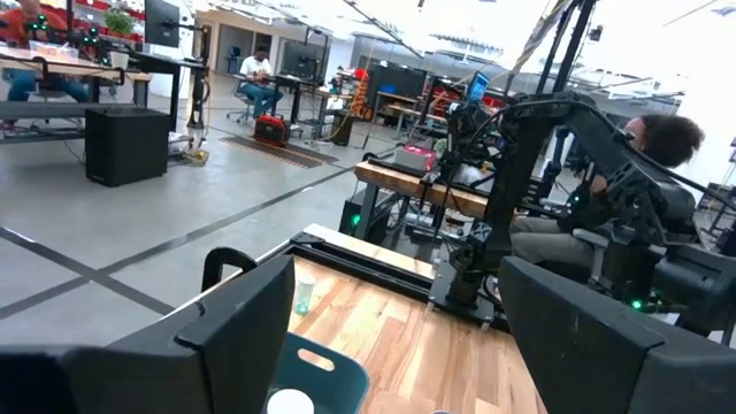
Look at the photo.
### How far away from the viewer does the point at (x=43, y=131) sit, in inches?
Roughly 135.3 in.

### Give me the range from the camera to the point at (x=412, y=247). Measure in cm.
Roughly 286.2 cm.

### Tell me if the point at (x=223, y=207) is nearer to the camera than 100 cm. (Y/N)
N.

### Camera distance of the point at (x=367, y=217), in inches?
Roughly 79.2 in.

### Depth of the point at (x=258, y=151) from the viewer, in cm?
Roughly 509.7 cm.

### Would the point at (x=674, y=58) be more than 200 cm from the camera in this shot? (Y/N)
Y.

